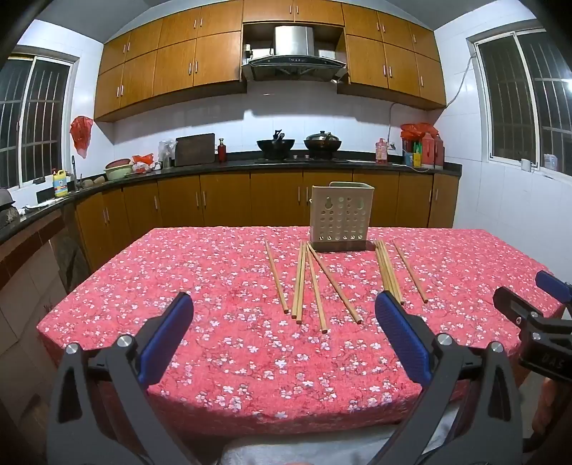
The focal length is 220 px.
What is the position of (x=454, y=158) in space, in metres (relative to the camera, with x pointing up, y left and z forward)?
(0.728, -1.662, 1.585)

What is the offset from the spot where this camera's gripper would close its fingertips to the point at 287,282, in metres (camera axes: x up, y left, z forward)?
(-0.047, -0.004, 0.233)

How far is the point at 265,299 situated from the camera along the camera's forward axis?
31.7 centimetres

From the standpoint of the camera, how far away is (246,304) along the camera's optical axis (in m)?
0.303

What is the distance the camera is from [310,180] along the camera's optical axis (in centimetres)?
154.1

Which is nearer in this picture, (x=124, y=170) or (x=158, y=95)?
(x=158, y=95)

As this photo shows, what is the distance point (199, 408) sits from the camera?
147mm

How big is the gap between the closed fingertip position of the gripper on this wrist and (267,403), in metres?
0.129

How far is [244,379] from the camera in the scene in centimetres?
18.6

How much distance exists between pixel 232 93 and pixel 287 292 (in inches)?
80.56

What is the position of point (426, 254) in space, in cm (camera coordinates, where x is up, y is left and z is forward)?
(-5.0, -33.5, 44.2)

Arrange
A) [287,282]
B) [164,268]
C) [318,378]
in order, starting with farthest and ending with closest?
[164,268] → [287,282] → [318,378]

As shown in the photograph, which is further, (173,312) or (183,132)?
(183,132)

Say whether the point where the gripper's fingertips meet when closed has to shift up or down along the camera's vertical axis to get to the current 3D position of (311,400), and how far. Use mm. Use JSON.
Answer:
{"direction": "down", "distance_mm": 123}

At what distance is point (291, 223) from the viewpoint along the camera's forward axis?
1.647 meters

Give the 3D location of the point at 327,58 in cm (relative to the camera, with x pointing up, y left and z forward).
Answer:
(137.8, -33.5, 131.0)

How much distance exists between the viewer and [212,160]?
192.5 cm

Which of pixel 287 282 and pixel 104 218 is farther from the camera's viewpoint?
pixel 104 218

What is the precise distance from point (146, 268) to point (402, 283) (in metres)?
0.496

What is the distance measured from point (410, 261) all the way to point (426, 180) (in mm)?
1567

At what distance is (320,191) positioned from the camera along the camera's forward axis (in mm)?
422

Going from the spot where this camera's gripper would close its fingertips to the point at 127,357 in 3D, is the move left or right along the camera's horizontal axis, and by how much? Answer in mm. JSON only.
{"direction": "left", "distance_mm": 54}

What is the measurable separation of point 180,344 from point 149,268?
0.759 ft

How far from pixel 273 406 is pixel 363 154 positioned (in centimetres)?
222.9

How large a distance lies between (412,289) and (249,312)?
0.269m

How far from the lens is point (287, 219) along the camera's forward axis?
64.40 inches

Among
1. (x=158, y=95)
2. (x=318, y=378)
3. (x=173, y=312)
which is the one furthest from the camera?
(x=158, y=95)
